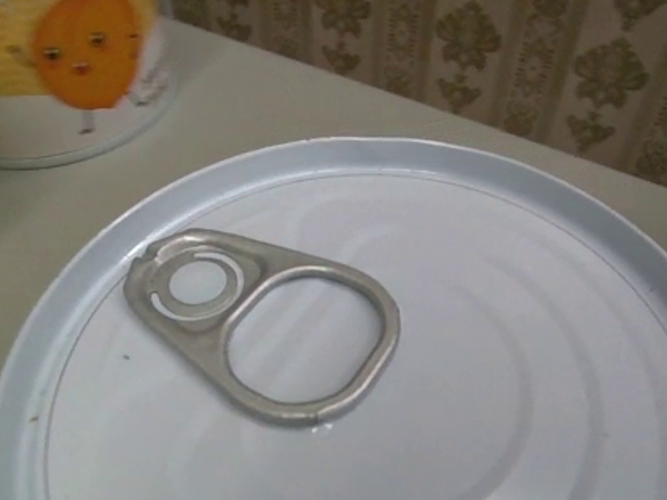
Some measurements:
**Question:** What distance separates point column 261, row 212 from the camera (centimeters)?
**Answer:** That's 8.1 cm.

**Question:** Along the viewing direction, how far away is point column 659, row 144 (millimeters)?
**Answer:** It's about 596 mm away.

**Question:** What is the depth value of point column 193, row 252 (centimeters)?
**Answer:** The depth is 7.5 cm.

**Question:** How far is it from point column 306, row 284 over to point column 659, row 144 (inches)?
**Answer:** The distance is about 24.6 in.

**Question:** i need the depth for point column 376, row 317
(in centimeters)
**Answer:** Close to 6.8 cm.

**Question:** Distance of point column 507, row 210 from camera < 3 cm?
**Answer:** no

